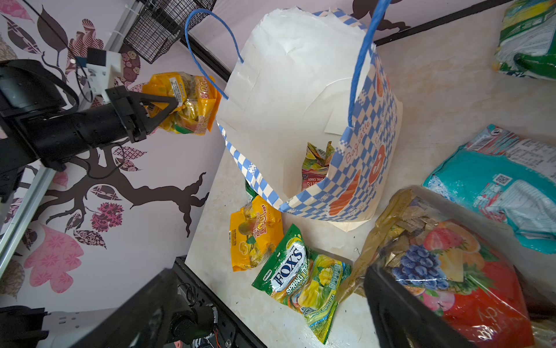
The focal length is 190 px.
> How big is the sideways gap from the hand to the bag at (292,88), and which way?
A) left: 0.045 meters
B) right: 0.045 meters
B
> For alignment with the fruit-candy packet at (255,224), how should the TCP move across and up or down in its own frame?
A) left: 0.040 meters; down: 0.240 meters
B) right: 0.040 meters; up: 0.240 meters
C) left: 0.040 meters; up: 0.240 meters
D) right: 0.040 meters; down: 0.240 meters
A
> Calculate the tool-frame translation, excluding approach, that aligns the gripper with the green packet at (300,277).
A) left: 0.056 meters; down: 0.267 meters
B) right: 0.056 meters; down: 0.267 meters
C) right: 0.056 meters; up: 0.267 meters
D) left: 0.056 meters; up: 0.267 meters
B
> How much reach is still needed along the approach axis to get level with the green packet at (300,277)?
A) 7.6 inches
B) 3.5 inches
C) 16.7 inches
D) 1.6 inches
A
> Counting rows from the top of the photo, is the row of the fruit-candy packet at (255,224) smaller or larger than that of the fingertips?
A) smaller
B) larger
A
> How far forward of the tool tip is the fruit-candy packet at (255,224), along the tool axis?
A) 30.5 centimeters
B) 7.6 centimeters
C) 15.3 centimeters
A
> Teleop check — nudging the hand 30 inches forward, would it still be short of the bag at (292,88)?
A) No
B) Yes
A
